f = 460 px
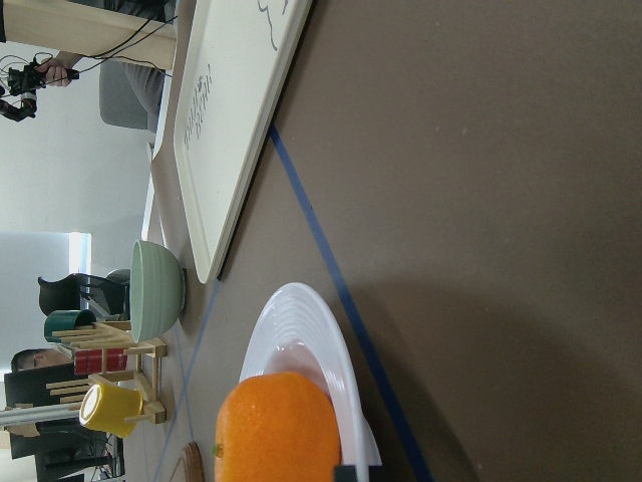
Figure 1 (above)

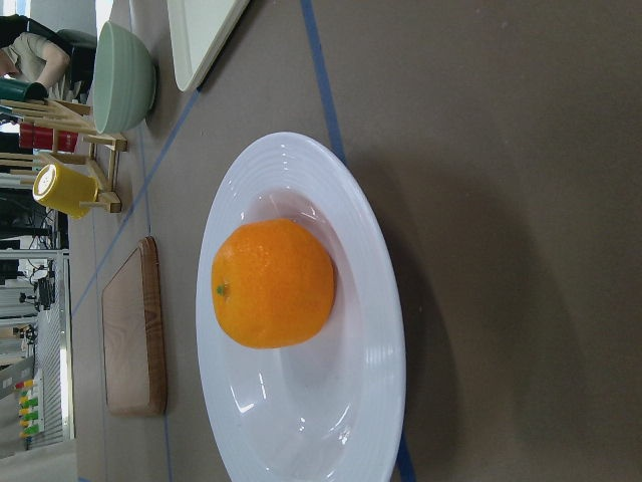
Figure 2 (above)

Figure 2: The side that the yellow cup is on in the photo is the left.
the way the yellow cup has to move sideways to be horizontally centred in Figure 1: right.
